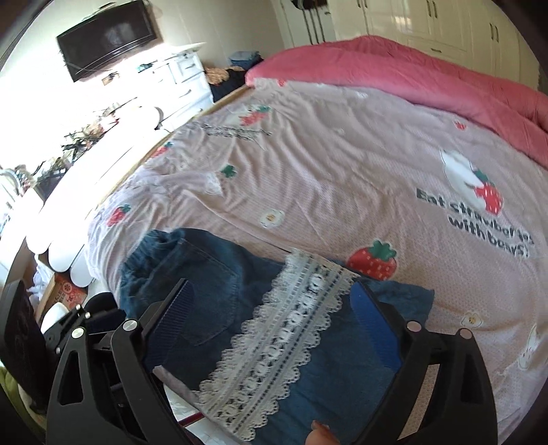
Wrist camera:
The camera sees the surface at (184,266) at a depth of 0.239 meters.
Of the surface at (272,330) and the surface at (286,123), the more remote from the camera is the surface at (286,123).
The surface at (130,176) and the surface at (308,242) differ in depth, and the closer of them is the surface at (308,242).
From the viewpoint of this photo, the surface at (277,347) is 0.171 meters away.
